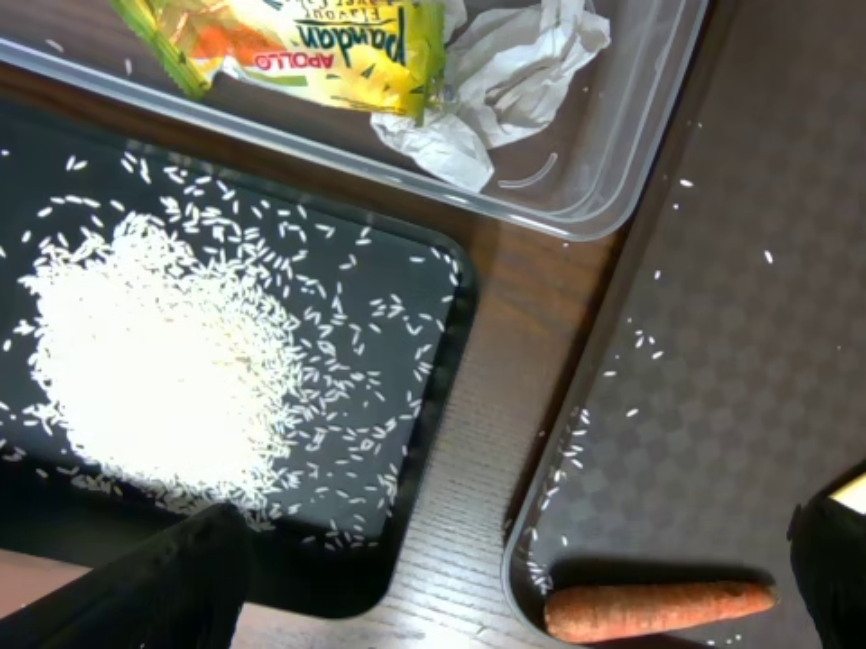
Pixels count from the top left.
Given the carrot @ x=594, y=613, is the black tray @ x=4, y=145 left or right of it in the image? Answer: Left.
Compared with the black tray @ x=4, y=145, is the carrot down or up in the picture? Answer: Down.
